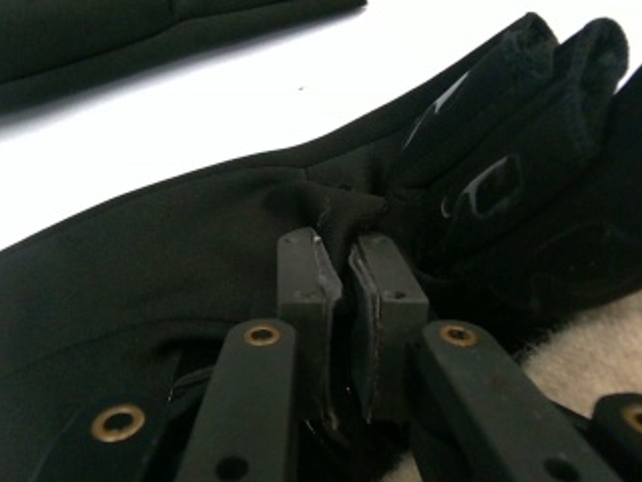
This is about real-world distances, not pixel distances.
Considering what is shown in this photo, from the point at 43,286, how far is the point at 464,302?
10.6 cm

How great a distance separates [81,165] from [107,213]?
0.04 m

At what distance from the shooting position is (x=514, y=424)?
0.05 metres

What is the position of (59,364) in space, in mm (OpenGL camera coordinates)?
(-62, -29, -99)

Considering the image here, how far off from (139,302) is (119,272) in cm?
1.1

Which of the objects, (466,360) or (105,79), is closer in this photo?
(466,360)

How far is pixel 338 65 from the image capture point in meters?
0.16

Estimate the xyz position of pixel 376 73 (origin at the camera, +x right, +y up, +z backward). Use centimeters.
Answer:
(1.9, 5.8, -15.3)

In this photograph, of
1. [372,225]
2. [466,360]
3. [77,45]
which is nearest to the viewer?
[466,360]

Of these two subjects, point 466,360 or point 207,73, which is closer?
point 466,360

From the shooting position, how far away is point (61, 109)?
155mm

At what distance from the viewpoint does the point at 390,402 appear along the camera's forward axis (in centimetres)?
8.0

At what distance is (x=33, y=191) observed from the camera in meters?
0.14

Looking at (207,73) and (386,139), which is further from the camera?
(207,73)

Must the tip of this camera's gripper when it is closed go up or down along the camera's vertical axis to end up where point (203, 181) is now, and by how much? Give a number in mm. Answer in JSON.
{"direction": "up", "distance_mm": 26}

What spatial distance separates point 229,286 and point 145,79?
9.4 centimetres

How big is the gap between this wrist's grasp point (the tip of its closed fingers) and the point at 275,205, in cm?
2.6

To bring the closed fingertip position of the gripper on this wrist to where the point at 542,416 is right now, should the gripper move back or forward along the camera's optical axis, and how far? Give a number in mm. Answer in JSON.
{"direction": "back", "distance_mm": 57}

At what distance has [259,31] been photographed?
16.2 cm

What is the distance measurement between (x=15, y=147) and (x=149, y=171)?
0.177 feet

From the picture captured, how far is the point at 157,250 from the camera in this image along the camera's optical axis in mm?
116

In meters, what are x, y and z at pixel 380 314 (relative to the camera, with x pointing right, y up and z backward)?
(0.010, -0.013, -0.078)

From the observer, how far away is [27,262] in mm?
113

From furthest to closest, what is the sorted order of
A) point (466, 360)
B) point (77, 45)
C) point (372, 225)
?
1. point (77, 45)
2. point (372, 225)
3. point (466, 360)

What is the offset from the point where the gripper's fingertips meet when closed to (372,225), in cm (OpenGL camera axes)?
(1.1, 1.2, -0.2)

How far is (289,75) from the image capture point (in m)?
0.15

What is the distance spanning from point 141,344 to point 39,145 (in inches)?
3.74
